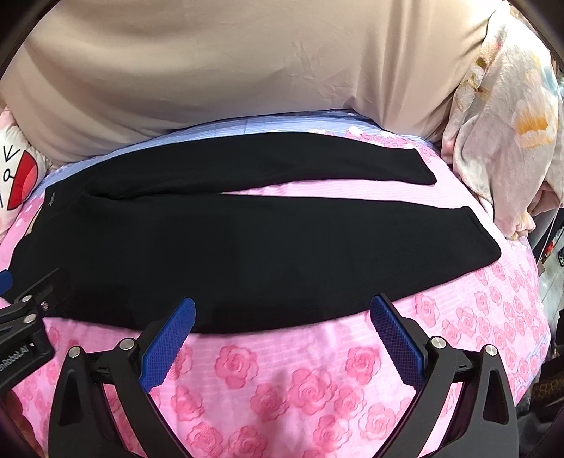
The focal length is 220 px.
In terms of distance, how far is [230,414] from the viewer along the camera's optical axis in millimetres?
127

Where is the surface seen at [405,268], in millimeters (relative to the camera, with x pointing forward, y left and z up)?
(218, -139, -36)

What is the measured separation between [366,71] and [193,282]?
517 mm

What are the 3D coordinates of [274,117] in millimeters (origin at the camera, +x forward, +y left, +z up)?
(468, 20, 285)

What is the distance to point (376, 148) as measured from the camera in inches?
15.48

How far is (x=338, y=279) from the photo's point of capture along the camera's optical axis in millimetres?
209

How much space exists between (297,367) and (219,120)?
1.712 ft

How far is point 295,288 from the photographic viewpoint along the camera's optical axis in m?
0.202

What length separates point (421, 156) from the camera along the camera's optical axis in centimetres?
42.0

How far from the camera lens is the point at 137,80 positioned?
0.864ft

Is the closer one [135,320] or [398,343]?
[398,343]

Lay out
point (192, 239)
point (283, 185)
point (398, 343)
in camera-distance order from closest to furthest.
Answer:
point (398, 343)
point (192, 239)
point (283, 185)

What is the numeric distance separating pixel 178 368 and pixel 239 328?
0.069m

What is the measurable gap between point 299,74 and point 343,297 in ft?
1.345

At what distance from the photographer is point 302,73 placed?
346mm

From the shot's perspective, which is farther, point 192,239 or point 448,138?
point 448,138

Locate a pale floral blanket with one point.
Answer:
(500, 140)

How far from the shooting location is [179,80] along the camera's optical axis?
0.297m
